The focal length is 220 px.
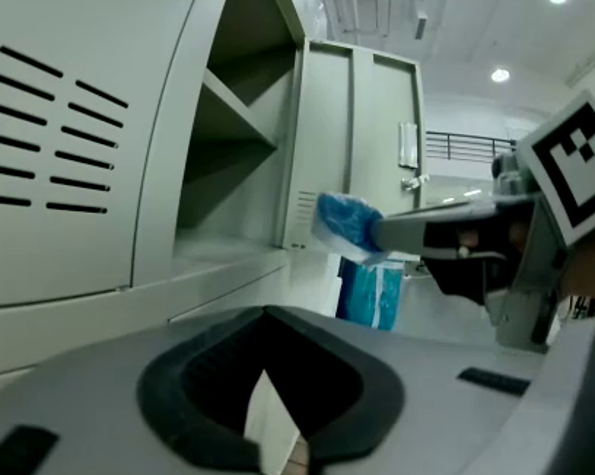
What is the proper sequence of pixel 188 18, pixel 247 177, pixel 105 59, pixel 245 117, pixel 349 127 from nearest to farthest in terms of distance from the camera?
pixel 105 59
pixel 188 18
pixel 245 117
pixel 349 127
pixel 247 177

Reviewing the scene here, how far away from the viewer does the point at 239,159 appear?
428 millimetres

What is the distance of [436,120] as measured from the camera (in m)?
4.836

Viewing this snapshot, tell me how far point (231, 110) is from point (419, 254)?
0.872 feet

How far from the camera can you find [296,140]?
359 mm

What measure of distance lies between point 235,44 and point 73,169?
49.5 cm

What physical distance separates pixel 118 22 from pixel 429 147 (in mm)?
6375

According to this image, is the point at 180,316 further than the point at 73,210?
Yes

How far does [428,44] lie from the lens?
3285 millimetres

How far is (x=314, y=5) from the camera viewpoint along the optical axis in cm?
35.9

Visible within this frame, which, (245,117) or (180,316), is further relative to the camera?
(245,117)

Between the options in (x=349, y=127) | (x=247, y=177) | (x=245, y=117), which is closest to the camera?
(x=245, y=117)

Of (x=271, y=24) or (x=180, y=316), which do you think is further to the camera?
(x=271, y=24)

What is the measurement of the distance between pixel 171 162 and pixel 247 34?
0.422 m

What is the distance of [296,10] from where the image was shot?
0.261 meters

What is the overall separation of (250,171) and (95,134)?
369mm

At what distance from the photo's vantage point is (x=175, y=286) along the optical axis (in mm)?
137

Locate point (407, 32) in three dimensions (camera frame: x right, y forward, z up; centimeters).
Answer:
(235.3, 307.7, 384.2)

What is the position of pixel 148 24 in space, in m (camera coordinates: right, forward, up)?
(-0.078, 0.068, 0.116)

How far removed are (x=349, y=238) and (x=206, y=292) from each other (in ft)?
0.425

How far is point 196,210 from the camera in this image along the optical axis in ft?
1.527

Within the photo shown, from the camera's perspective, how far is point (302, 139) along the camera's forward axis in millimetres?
366

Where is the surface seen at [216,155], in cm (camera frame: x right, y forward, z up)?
(-17.8, 44.3, 18.3)
